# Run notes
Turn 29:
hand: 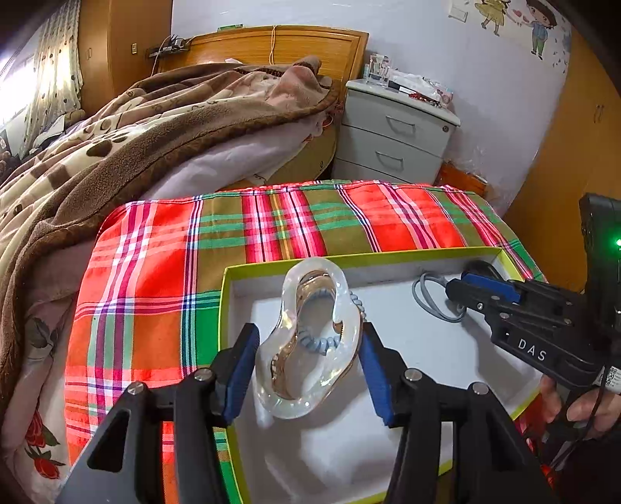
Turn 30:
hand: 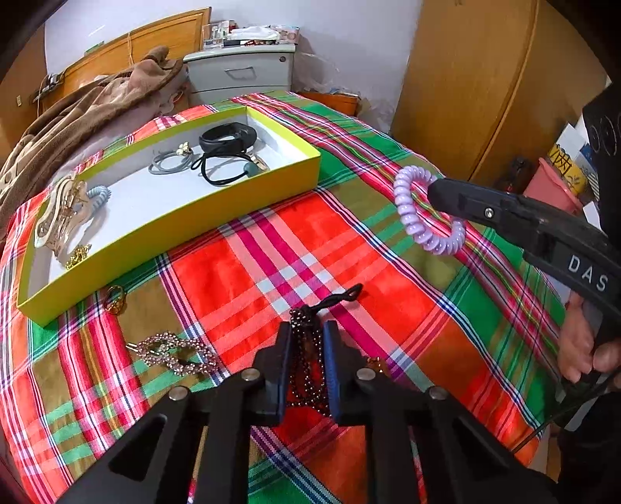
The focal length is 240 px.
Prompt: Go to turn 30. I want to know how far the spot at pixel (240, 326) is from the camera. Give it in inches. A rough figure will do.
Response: 5in

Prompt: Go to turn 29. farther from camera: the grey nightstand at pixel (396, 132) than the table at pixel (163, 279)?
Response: yes

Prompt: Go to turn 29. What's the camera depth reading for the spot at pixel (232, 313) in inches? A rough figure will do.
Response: 6in

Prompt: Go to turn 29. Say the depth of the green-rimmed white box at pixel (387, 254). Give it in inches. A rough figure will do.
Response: 7in

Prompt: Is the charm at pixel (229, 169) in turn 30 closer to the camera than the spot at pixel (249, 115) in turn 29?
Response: yes

